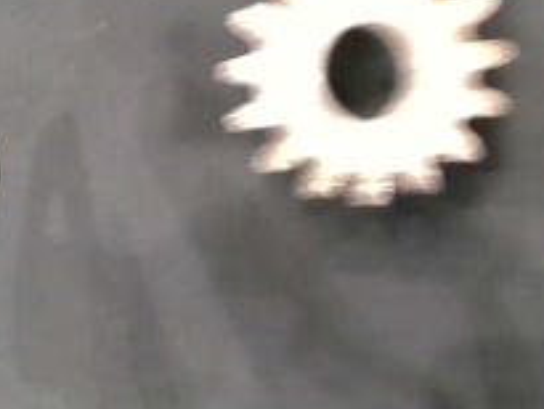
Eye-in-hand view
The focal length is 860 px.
What's the depth of the spot at pixel (500, 17) in this frame (millimeters)?
The z-distance from the camera to the spot at pixel (500, 17) is 160 mm.
Next, the distance between the spot at pixel (80, 126) and the spot at pixel (513, 301). Use millimeters.
The 3D distance between the spot at pixel (80, 126) and the spot at pixel (513, 301) comes to 91 mm.
Check whether the spot at pixel (465, 94) lies at a greater depth than the spot at pixel (176, 407). (yes/no)
no
Please report the distance between the lens and the spot at pixel (256, 211). Use millimeters.
The spot at pixel (256, 211) has a depth from the camera of 169 mm.
